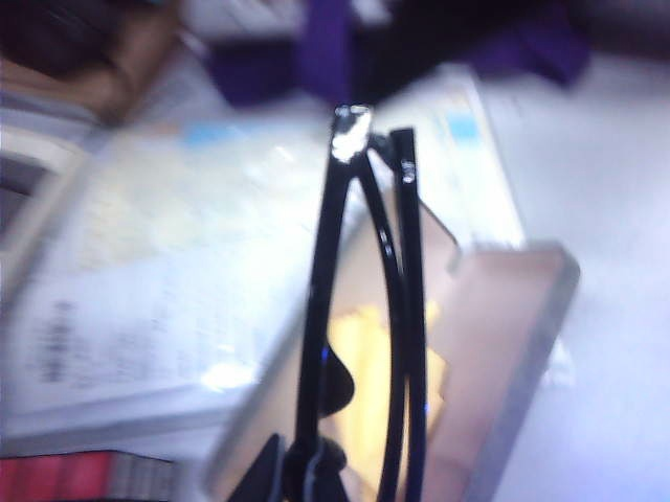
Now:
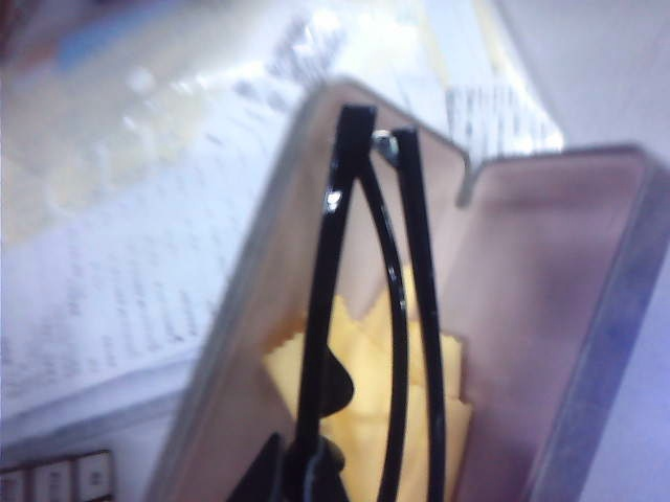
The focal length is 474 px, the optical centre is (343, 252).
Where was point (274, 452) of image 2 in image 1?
on the gripper
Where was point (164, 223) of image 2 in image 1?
[251, 275]
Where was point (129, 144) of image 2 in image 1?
[233, 213]
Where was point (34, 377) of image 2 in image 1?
[104, 374]
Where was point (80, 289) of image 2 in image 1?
[167, 310]
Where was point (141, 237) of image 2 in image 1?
[230, 282]
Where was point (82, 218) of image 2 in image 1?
[181, 257]
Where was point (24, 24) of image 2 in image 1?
[152, 103]
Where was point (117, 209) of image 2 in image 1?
[213, 257]
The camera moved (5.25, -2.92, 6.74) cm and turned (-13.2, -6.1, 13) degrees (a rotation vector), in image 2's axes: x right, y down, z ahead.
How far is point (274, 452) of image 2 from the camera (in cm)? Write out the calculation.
Match in image 1: it moves with the camera, so can't triangulate
Depth ≈ 8.7 cm
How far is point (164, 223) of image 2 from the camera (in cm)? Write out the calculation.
Match in image 1: (251, 275)
Lens distortion: small
Corrected for the turn = (251, 275) rotated by (13.2, 6.1, -13) degrees = (297, 181)
Disparity in x = 297 - 164 = 133 px
Pixels from centre = 297 - 343 = -46 px
Depth = (focal length × move right - pixels from centre × move ahead) / disparity = (474 × 5.25 - (-46) × 6.74) / 133 = (2488.5 - (-310.04)) / 133 = 2798.54 / 133 = 21.0 cm
